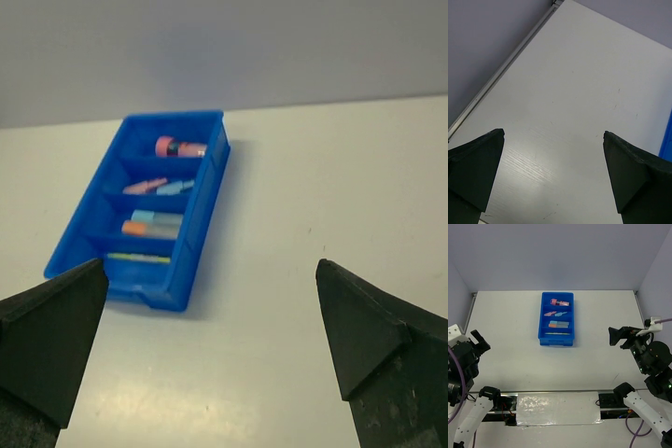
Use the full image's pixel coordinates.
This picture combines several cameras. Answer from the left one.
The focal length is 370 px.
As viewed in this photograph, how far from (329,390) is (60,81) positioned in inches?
31.01

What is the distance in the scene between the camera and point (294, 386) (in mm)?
432

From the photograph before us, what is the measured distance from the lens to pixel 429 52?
23.74 inches

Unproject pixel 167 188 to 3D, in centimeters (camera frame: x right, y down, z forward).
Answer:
(-9.8, -6.1, 63.9)

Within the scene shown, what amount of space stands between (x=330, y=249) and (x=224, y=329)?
0.185 metres

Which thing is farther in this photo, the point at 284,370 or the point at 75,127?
the point at 75,127

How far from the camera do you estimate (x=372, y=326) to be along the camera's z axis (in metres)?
0.092

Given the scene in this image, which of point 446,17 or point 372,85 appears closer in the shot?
point 446,17

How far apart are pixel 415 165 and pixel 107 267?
0.510 metres

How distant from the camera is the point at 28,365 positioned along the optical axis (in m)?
0.092

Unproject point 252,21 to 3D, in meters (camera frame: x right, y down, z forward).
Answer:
(0.048, -0.342, 0.613)

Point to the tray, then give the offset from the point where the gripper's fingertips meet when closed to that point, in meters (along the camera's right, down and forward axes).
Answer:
(202, 224), offset (-0.027, -0.017, 0.414)

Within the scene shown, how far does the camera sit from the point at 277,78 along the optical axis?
0.697m

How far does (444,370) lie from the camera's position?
0.202ft

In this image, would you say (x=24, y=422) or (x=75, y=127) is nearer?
(x=24, y=422)

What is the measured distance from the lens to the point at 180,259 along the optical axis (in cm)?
48.8

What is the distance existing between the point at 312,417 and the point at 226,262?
0.233 m

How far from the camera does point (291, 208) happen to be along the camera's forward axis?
0.574 m
